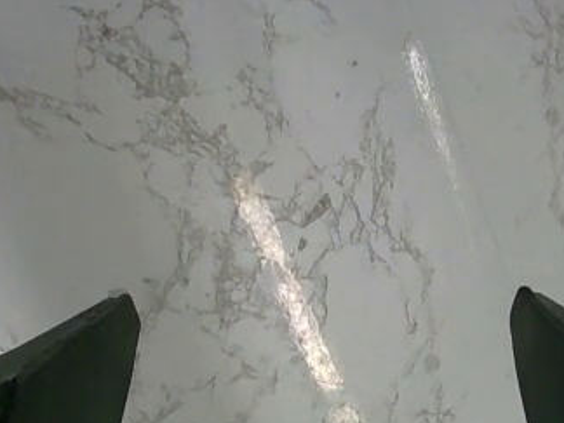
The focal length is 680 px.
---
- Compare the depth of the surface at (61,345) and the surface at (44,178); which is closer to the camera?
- The surface at (61,345).
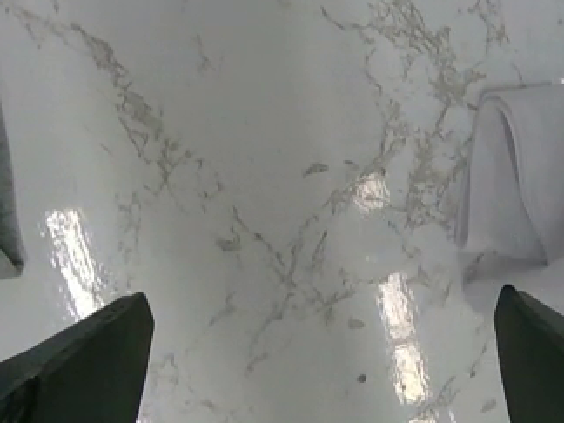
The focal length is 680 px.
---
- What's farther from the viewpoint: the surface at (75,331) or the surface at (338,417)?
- The surface at (338,417).
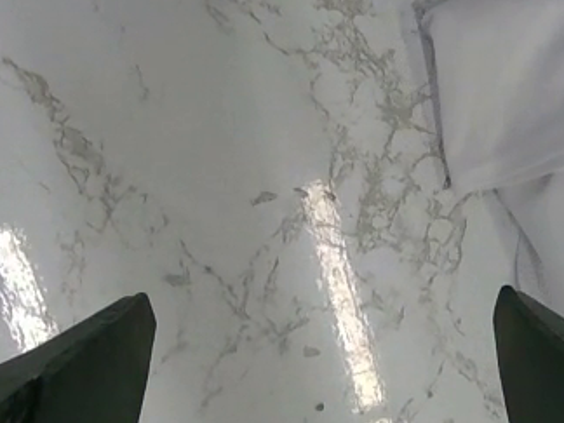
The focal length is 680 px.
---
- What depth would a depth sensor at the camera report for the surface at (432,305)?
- Around 405 mm.
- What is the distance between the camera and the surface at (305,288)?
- Around 382 mm.
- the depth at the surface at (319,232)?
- Around 382 mm.
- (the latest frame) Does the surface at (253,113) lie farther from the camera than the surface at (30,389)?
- Yes.
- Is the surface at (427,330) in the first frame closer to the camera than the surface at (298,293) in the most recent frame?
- No.
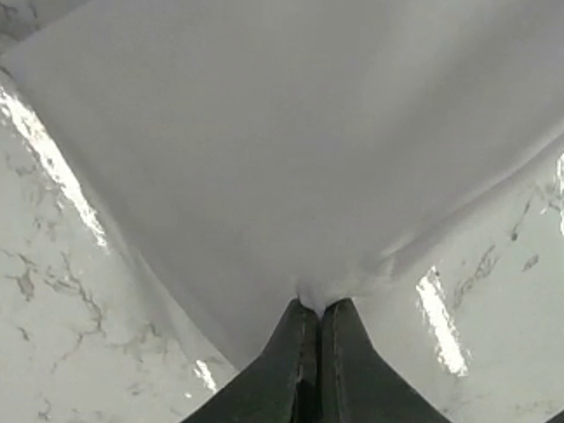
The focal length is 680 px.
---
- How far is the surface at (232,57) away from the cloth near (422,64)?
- Around 77 mm.
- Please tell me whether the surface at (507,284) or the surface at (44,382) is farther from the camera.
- The surface at (507,284).
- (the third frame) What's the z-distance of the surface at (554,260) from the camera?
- Around 403 mm.
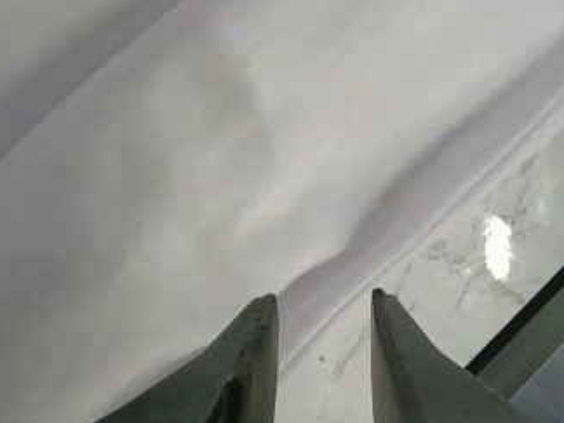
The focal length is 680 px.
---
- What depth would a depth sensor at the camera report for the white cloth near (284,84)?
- Around 176 mm.
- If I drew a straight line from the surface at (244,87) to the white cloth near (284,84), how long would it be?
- Around 13 mm.
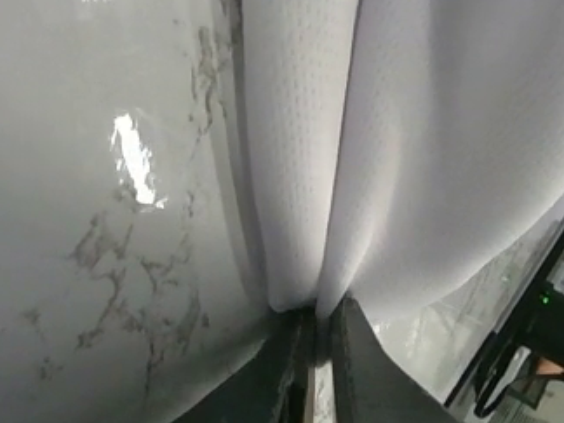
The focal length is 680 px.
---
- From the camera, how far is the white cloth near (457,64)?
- Around 111 mm.
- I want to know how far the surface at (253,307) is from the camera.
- Around 131 mm.
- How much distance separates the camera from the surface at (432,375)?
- Around 375 mm.
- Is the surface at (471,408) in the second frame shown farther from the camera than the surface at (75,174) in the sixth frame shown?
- Yes.
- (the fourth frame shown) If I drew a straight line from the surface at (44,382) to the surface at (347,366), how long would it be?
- Around 207 mm.
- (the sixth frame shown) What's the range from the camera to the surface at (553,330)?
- Around 594 mm.
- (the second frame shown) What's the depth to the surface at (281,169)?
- Around 373 mm.
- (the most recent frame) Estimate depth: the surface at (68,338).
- Around 88 mm.
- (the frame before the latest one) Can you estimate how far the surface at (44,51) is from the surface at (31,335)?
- Around 68 mm.
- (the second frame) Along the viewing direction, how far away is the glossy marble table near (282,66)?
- Around 369 mm.
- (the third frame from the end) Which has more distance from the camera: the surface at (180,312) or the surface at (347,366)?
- The surface at (180,312).
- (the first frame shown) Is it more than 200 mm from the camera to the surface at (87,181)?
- Yes.
